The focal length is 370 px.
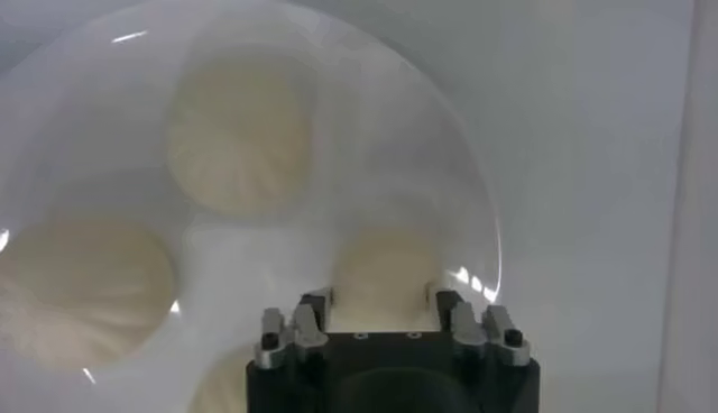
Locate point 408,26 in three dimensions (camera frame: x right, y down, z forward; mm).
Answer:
(30, -120, 240)

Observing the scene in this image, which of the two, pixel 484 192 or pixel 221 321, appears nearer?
pixel 221 321

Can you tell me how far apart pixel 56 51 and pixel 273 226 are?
5.69 inches

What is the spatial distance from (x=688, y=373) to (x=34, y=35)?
1.639 ft

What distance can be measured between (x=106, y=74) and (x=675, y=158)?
1.329 feet

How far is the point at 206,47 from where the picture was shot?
0.203m

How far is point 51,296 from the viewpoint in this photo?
0.646 feet

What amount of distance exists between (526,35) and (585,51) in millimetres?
50

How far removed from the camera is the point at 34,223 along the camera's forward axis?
0.199 metres

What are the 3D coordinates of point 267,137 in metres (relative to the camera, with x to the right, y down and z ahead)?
(-0.055, -0.042, 0.214)

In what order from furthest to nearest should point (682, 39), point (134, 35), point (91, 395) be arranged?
point (682, 39)
point (91, 395)
point (134, 35)

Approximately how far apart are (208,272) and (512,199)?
20.9cm

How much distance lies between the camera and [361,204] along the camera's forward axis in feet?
0.776

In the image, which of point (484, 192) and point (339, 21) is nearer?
point (339, 21)

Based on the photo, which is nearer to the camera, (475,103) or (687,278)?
(475,103)

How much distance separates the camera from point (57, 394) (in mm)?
210

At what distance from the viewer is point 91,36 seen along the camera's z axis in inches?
7.63

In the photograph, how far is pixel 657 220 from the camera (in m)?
0.302

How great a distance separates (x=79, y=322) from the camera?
20.2 centimetres

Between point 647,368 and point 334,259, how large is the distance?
0.953 ft

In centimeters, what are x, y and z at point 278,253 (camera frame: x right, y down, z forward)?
(-5.2, 2.6, 22.9)

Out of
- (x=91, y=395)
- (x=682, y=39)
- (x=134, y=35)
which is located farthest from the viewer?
(x=682, y=39)

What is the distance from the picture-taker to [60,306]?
7.82 inches
